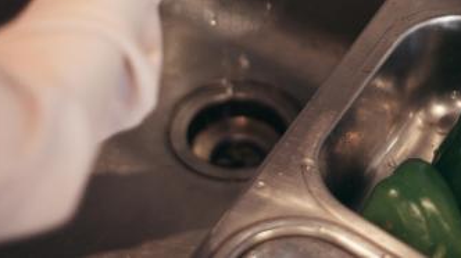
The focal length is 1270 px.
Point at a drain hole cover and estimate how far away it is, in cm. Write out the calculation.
Pixel: (229, 128)
Endpoints: (174, 149), (293, 104)
Apparent size = √((293 − 174)² + (149 − 104)²) = 127 px
Physical size ≈ 10.8 cm
Distance from the camera = focal length × physical size / apparent size = 1270 × 10.8 / 127 = 108.0 cm
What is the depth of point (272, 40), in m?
1.103
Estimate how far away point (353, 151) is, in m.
0.896
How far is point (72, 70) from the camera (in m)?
0.669
